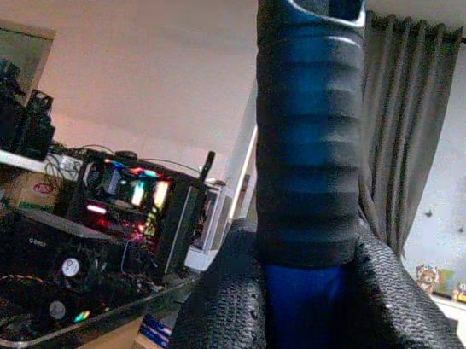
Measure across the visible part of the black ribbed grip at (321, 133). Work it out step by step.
Physical span ~ 2.0 cm
Opposite edges: (259, 132), (359, 134)
Span in pixels = sqrt((359 - 259)**2 + (134 - 132)**2) = 100 px
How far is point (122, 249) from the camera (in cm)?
119.2
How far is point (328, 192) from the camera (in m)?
0.065
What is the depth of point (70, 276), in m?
0.931
